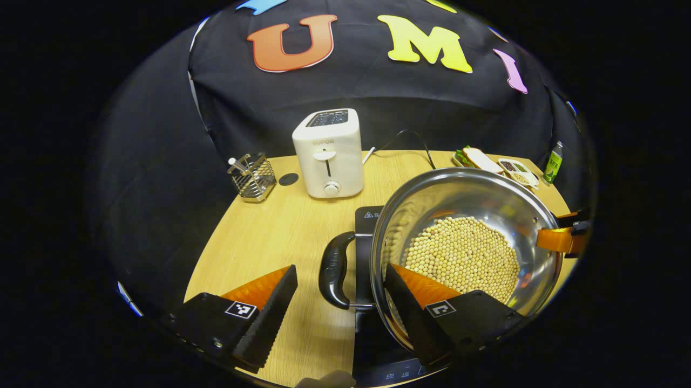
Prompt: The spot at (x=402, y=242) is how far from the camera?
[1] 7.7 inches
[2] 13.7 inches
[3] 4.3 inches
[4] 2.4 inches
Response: 1

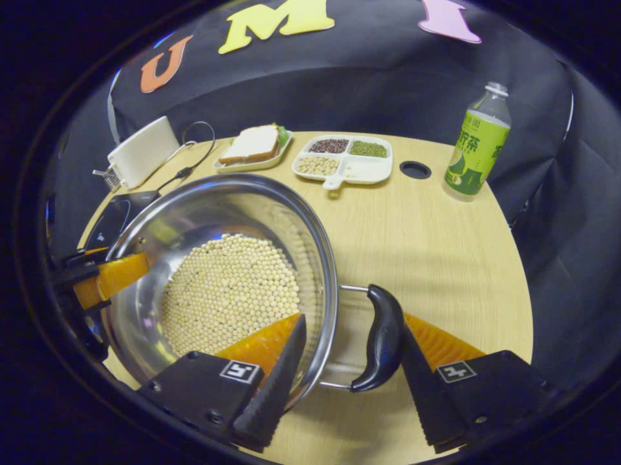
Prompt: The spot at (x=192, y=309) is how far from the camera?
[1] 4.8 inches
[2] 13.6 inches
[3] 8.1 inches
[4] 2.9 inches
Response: 3

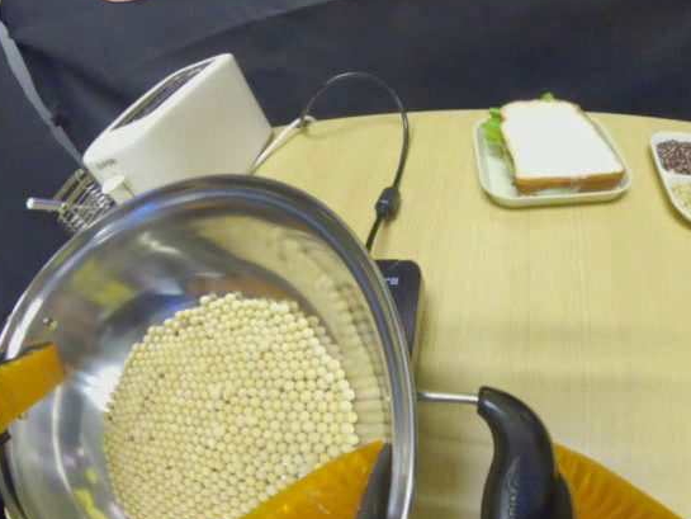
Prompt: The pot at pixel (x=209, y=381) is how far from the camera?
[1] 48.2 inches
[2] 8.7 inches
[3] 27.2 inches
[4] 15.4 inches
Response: 2

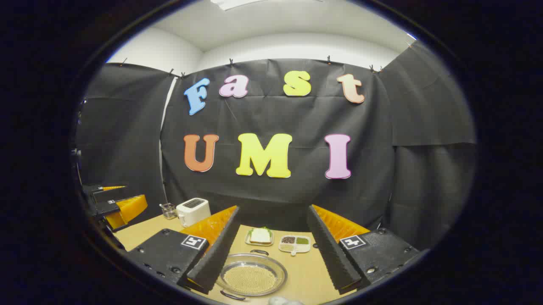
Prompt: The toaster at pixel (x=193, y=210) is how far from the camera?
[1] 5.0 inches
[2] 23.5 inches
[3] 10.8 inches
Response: 2

